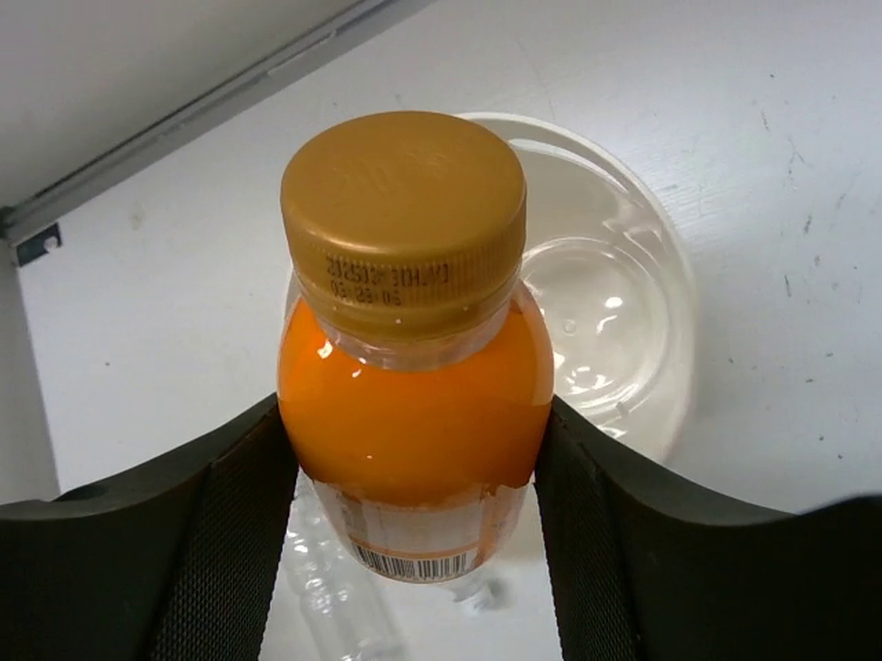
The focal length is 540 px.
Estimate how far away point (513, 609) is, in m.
0.485
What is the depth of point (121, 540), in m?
0.064
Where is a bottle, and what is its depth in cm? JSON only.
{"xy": [418, 358], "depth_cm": 9.1}
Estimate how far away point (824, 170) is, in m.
0.376
